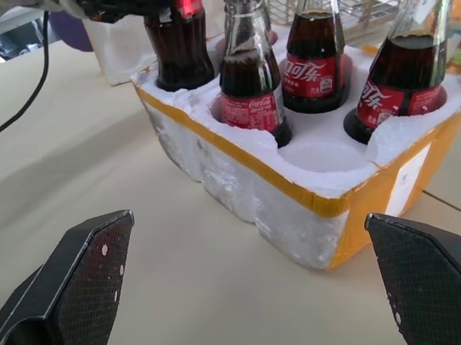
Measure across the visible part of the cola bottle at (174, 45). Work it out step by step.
Real span ≈ 4.7 cm
Edges: (153, 48), (204, 41)
Span in the image = √((204 − 153)² + (48 − 41)²) = 51 px
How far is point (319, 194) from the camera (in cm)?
19.1
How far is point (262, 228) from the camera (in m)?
0.279
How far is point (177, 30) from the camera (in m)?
0.283
